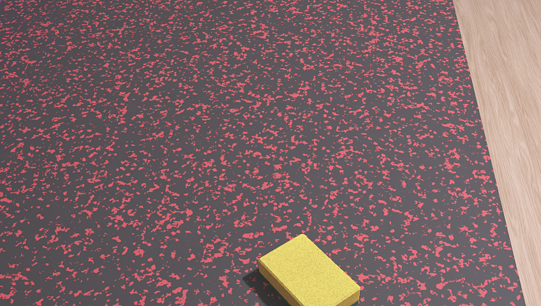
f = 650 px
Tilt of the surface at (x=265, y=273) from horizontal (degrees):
90°
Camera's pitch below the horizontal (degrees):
41°
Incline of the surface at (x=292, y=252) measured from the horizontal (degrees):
0°
